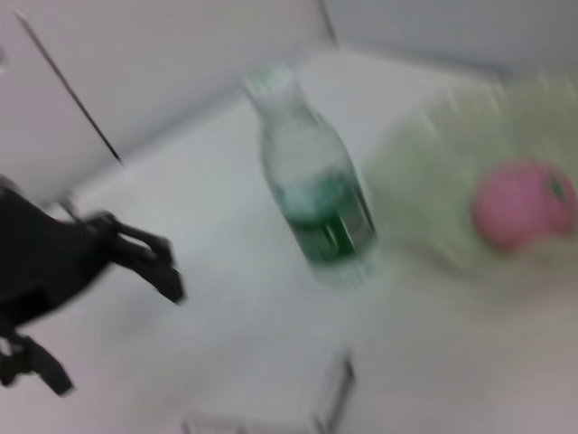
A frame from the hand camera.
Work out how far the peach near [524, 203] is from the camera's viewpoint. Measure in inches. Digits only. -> 14
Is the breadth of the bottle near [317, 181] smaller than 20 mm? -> no
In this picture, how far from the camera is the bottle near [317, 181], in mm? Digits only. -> 352
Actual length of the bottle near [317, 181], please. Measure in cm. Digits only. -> 15
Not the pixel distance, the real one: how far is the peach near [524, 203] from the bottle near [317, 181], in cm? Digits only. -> 13
